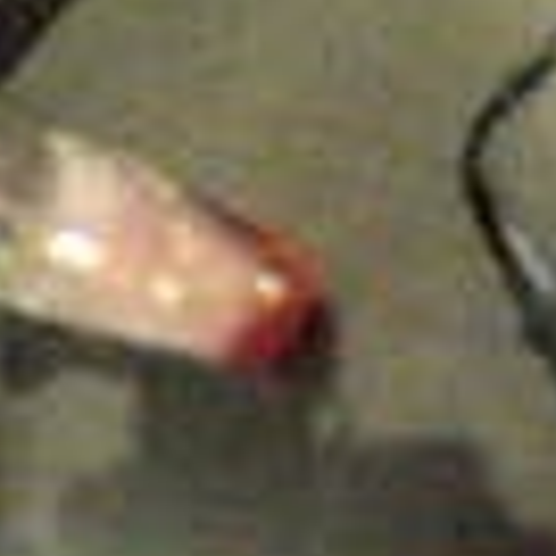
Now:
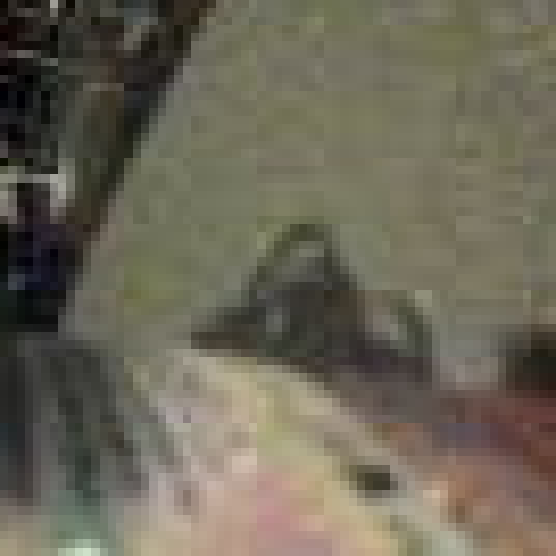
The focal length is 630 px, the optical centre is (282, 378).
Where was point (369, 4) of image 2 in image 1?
[160, 7]
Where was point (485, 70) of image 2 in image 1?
[201, 48]
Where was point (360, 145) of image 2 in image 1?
[136, 79]
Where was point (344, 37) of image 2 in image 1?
[143, 22]
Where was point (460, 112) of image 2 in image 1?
[184, 67]
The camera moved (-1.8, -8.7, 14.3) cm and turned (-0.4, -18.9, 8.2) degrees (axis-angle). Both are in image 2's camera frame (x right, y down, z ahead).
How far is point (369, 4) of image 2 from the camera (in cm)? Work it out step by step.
In image 1: (160, 7)
Lens distortion: too large to triangulate
Estimated depth ≈ 17.0 cm
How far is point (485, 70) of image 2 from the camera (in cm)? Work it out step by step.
In image 1: (201, 48)
Lens distortion: too large to triangulate
Estimated depth ≈ 13.7 cm
